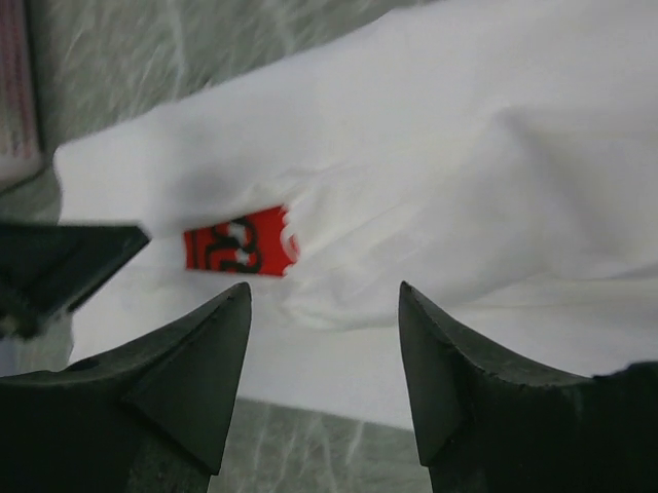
Sideways distance, fingertips to the white cloth at (460, 149)?
Answer: right by 7.5 centimetres
20 centimetres forward along the gripper axis — would that still leave it short of the white cloth at (460, 149)?
Answer: no
